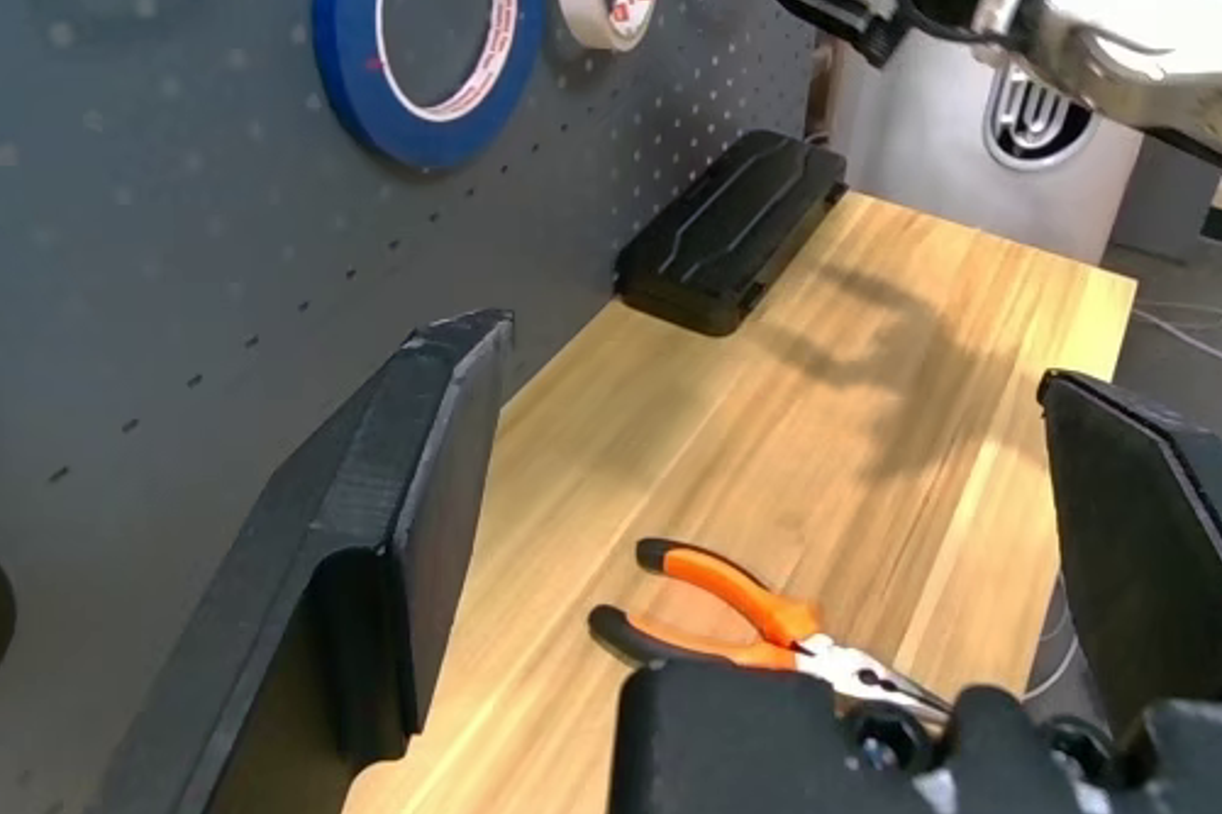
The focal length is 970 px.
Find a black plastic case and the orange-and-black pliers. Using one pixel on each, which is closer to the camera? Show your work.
Black plastic case: at (718, 247), depth: about 57.0 cm
Orange-and-black pliers: at (793, 644), depth: about 39.9 cm
Comparison: 39.9 < 57.0
Answer: orange-and-black pliers
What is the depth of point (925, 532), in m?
0.448
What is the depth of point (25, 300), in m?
0.255
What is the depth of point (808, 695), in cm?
6.4
